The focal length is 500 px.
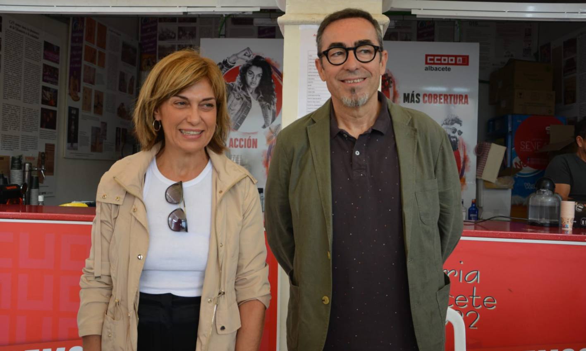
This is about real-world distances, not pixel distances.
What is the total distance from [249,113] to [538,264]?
292 centimetres

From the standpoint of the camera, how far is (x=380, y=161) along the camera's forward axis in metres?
1.54

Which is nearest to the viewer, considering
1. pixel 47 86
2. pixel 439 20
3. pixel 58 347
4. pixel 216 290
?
pixel 216 290

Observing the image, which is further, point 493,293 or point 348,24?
point 493,293

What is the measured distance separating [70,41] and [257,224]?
4645mm

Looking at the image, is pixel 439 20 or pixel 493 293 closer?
pixel 493 293

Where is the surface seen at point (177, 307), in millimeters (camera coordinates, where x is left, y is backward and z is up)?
(334, -1437, -380)

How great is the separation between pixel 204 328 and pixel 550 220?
2.55m

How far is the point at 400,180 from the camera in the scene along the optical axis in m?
1.51

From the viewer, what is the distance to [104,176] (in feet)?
4.86

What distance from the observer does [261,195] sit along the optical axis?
4.78 meters

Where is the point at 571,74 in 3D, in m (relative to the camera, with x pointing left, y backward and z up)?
(-3.06, -5.47, 1.11)

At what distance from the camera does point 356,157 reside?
5.00 feet

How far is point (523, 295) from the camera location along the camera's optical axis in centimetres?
284

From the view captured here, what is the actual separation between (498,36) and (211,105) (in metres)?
5.43

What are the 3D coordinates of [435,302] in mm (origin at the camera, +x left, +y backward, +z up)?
(-441, -1540, -394)

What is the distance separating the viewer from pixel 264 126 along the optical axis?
15.8 ft

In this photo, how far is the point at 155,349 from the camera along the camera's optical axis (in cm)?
145

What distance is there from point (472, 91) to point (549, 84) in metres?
1.20

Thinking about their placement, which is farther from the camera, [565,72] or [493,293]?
[565,72]

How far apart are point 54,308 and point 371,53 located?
235 cm

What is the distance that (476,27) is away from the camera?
19.6ft

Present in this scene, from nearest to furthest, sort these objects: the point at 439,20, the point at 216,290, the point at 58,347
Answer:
the point at 216,290 → the point at 58,347 → the point at 439,20
